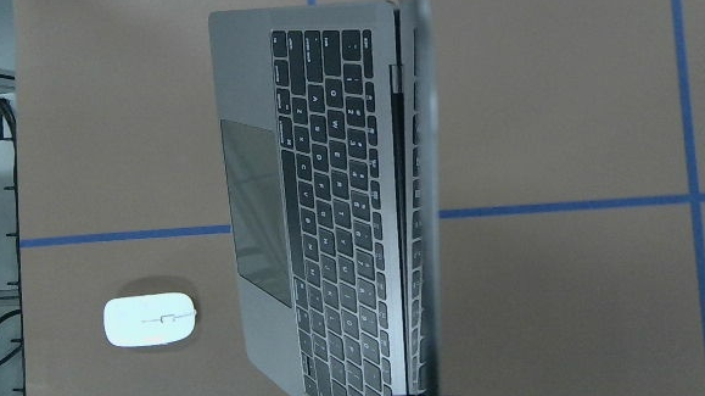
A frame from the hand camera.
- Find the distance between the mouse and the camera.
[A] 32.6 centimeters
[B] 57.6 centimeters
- [B]
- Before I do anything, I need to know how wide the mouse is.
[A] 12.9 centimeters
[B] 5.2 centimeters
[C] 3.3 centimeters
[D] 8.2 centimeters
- [B]
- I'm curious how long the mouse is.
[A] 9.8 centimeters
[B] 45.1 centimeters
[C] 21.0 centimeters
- [A]
